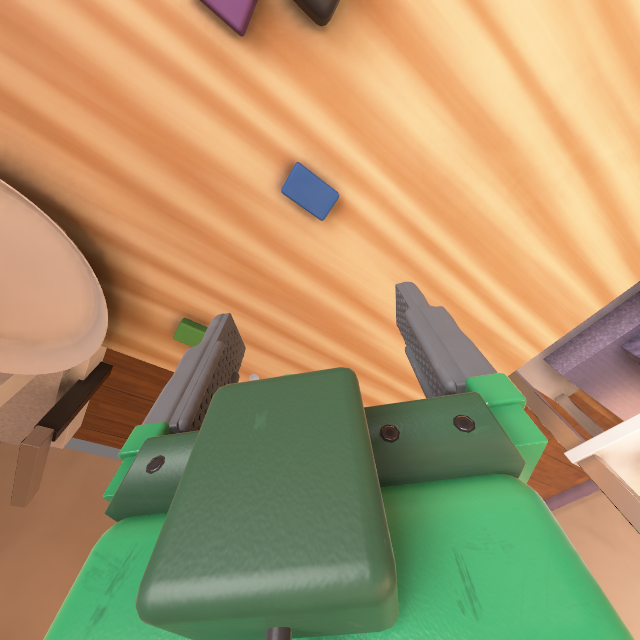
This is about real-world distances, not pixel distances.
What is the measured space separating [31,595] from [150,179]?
80.54 inches

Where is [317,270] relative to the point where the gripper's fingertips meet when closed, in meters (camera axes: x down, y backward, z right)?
(-0.059, -0.166, 0.000)

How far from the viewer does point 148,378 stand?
4.526 feet

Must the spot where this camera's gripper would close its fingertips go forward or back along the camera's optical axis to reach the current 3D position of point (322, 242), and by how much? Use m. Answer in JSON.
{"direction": "forward", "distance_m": 0.147}

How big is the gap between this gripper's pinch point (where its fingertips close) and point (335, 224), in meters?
0.174

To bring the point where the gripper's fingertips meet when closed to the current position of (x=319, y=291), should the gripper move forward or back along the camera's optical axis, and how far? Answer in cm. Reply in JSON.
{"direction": "forward", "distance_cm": 18.2}

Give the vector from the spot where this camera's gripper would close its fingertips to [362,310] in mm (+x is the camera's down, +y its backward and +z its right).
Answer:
(-12, -202, 61)

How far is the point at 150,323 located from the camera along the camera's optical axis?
0.349 meters

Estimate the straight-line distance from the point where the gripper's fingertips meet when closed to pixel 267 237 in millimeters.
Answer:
177

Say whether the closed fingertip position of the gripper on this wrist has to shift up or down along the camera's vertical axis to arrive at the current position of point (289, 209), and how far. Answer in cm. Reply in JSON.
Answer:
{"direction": "up", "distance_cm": 11.7}

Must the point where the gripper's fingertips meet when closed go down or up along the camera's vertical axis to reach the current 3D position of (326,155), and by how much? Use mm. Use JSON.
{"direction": "up", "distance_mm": 160}

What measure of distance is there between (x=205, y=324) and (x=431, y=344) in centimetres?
32.1

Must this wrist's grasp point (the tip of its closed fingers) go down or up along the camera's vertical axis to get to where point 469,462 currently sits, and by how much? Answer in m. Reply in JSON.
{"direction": "down", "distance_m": 0.031}

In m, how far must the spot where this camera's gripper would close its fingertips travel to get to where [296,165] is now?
0.172

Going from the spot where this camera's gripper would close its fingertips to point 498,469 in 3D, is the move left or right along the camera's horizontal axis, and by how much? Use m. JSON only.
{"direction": "right", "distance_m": 0.040}

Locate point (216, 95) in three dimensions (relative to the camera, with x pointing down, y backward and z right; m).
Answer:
(-0.194, -0.229, -0.090)

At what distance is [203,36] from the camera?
209 millimetres

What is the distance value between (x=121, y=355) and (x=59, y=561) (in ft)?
3.570

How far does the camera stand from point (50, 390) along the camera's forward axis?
2.010 ft

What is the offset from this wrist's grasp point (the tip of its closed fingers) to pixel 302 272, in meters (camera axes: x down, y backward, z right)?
(-0.057, -0.166, -0.019)
